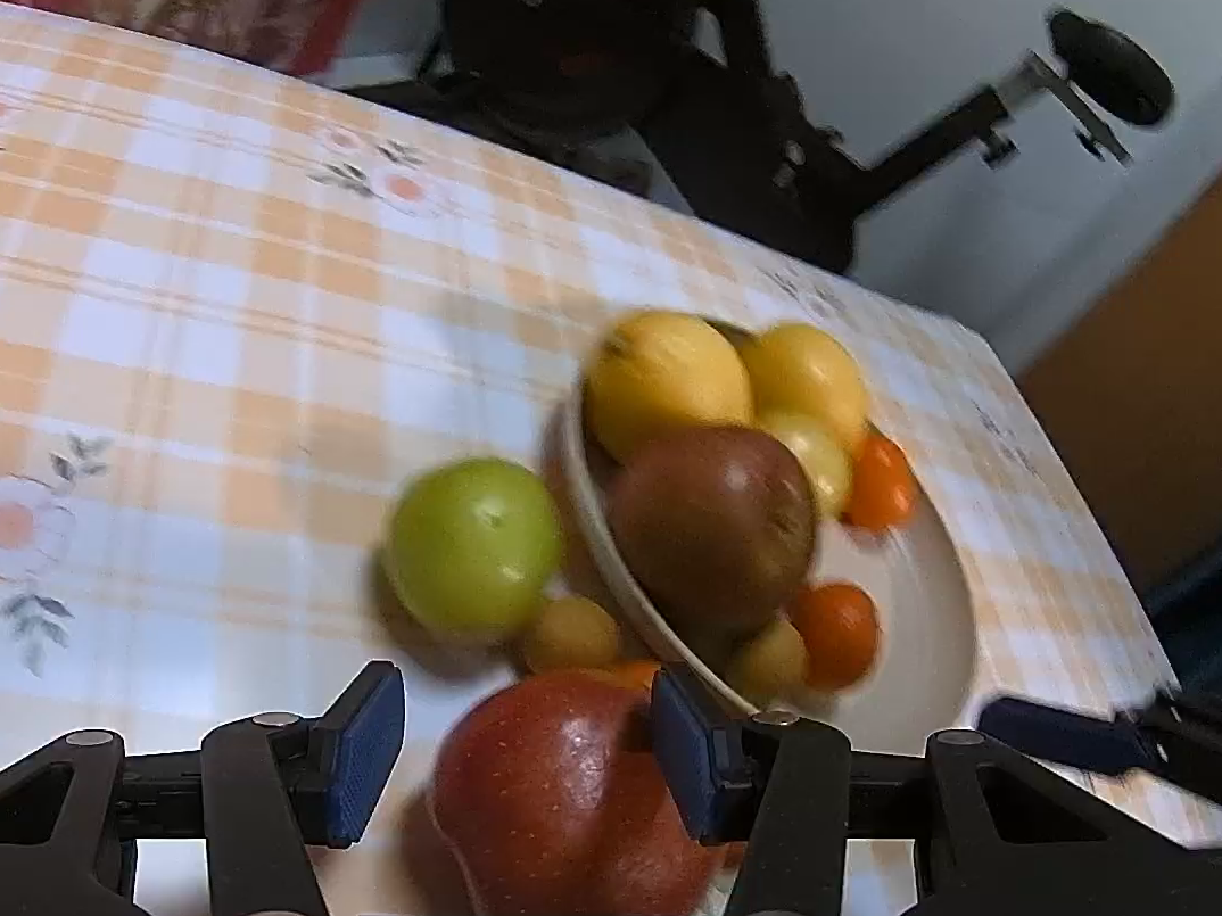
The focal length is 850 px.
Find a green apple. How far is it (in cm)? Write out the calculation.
Position in the image: (476, 535)
Edges: (429, 631), (513, 463)
Apparent size = sqrt((513 - 429)^2 + (631 - 463)^2) = 188 px
Real size ≈ 4.7 cm
Distance from the camera = focal length * real size / apparent size = 850 * 4.7 / 188 = 21.2 cm
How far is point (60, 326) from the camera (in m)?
0.221
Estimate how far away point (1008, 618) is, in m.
0.381
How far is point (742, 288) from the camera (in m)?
0.445
